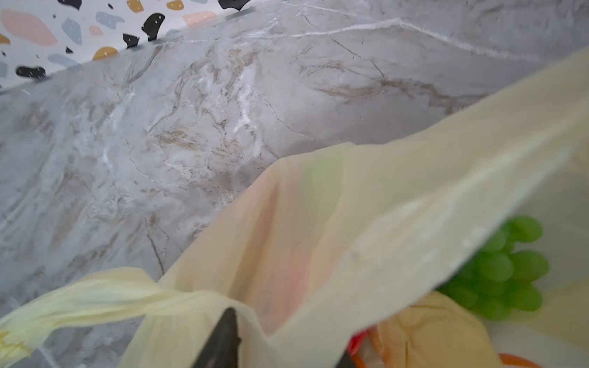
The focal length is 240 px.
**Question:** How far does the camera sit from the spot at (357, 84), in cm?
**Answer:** 30.0 cm

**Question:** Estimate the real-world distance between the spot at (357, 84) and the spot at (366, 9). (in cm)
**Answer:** 12.8 cm

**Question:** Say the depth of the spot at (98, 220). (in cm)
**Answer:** 26.8 cm

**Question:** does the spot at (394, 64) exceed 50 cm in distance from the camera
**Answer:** No

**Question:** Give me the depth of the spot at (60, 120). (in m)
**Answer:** 0.332 m

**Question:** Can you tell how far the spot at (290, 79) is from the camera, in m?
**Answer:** 0.315 m

